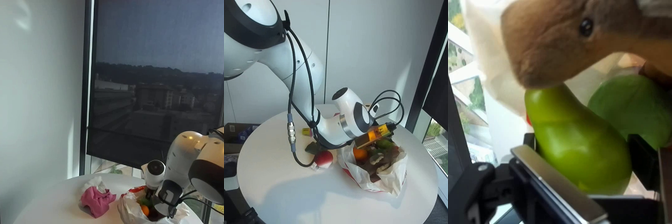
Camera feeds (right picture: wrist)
**Question:** I want the depth gap: how far behind the spot at pixel (528, 175) is the green pear at (571, 130)? No need to be exact. Say it as you would aloud.
**Answer:** Three centimetres.

**Question:** Are the camera and the spot at pixel (505, 156) less than 70 centimetres apart? Return a boolean.
**Answer:** True

**Question:** the depth at the spot at pixel (615, 197)? No need to be exact. Say it as you would aloud.
**Answer:** Ten centimetres.

**Question:** the depth at the spot at pixel (577, 196)? No need to be exact. Say it as you would aloud.
**Answer:** Eight centimetres.

**Question:** Camera distance of the spot at pixel (547, 156)? No need to be exact. Say it as you would aloud.
**Answer:** Fourteen centimetres.

**Question:** Is the spot at pixel (596, 204) more than 3.5 centimetres from where the picture was taken? Return a boolean.
**Answer:** True

**Question:** How far does the camera sit from the spot at pixel (636, 141)? No need to be exact. Say it as you would aloud.
**Answer:** Sixteen centimetres.

